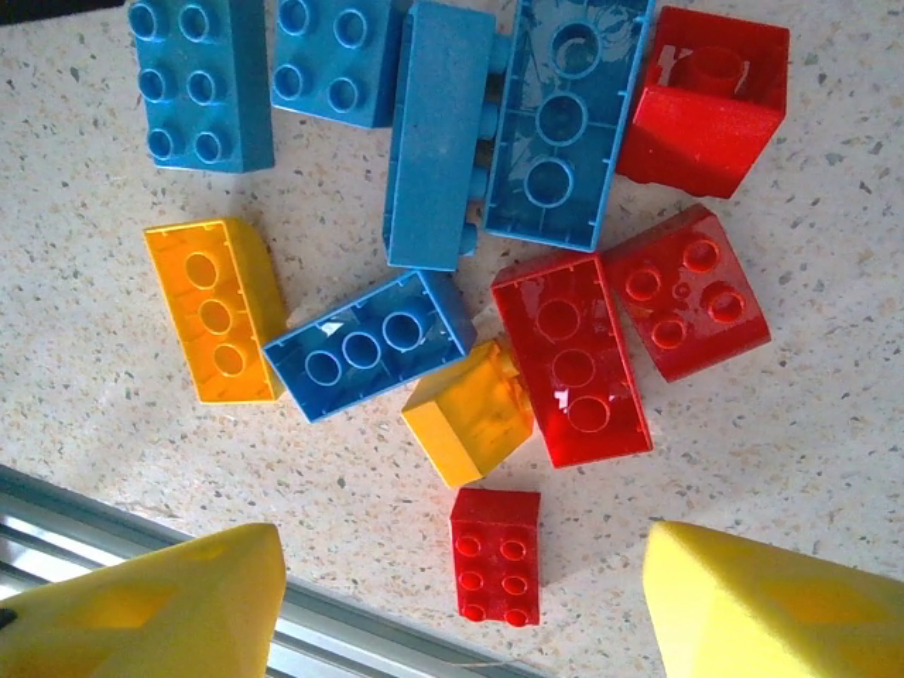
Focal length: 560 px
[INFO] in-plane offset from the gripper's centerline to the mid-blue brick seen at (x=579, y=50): right by 2.9 cm, up by 7.7 cm
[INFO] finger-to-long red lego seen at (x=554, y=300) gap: 8.4 cm
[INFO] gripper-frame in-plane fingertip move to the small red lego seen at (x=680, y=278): right by 6.0 cm, up by 2.1 cm
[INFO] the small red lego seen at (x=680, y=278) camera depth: 15.1 cm
